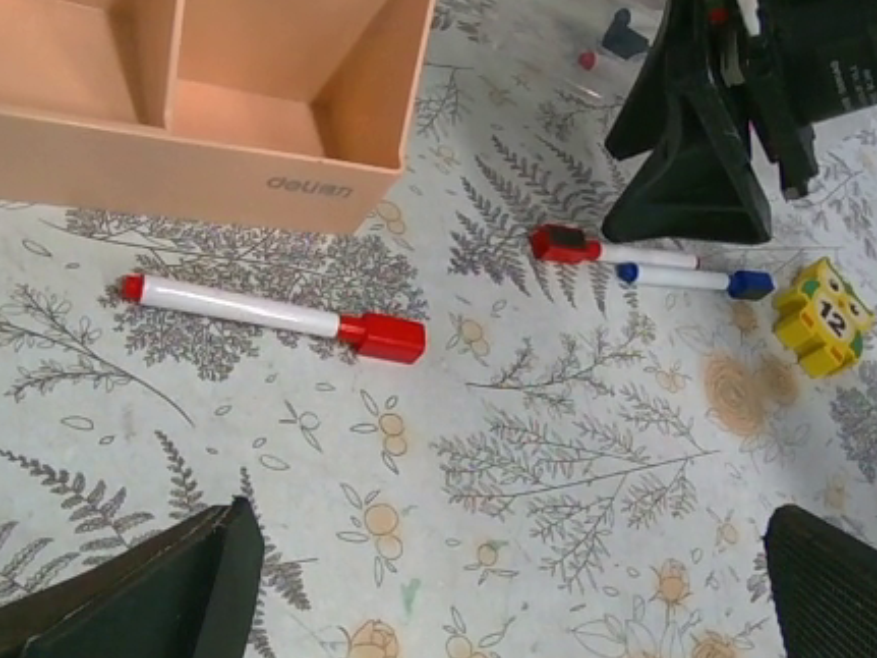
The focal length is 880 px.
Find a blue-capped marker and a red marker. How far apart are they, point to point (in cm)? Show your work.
Blue-capped marker: at (747, 284), depth ≈ 46.6 cm
Red marker: at (387, 339), depth ≈ 31.9 cm
Offset across the image ≈ 17.4 cm
Depth offset = 46.6 - 31.9 = 14.7 cm
Total distance = √(offset across the image² + depth offset²) = √(17.4² + 14.7²) = 22.8 cm
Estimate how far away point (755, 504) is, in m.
0.417
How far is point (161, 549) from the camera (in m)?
0.117
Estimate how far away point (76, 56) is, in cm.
27.6
